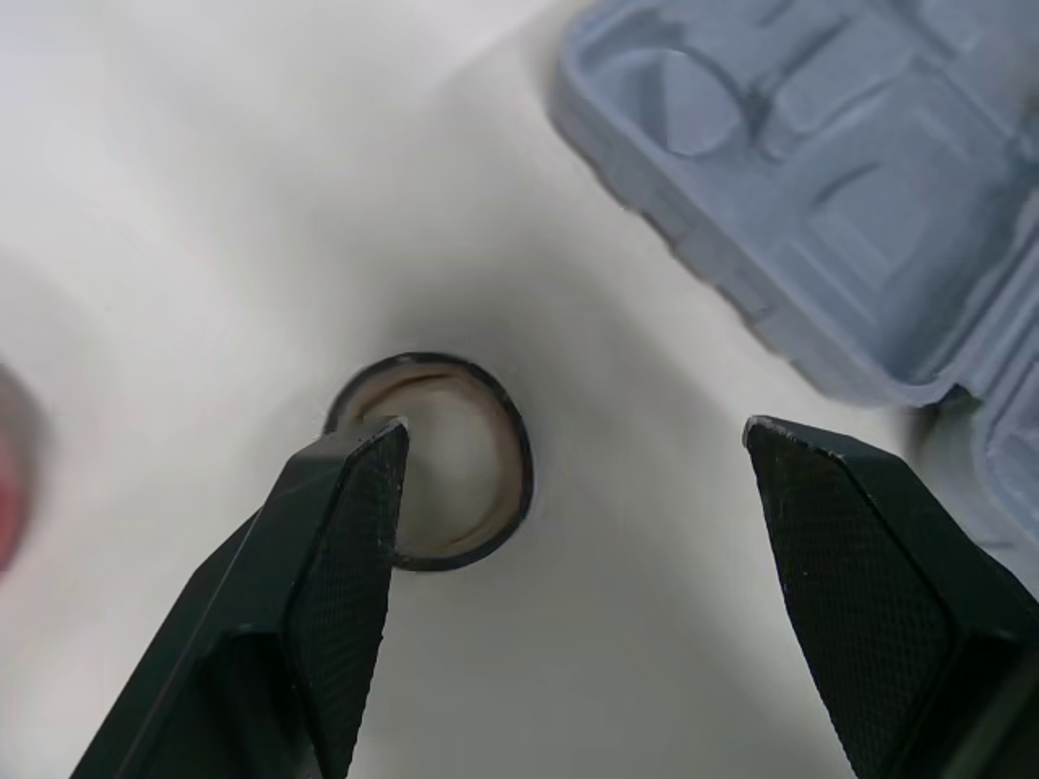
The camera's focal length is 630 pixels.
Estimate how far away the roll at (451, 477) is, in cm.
12.9
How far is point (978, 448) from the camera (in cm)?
13.9
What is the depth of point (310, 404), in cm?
12.8
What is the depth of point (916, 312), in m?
0.161
